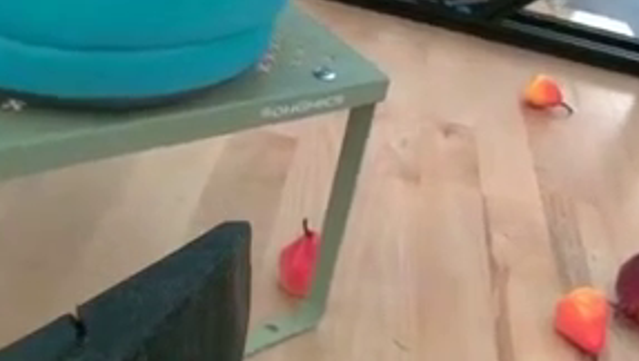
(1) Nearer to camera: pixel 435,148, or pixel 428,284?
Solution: pixel 428,284
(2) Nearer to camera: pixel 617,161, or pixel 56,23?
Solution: pixel 56,23
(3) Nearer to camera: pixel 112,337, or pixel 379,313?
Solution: pixel 112,337
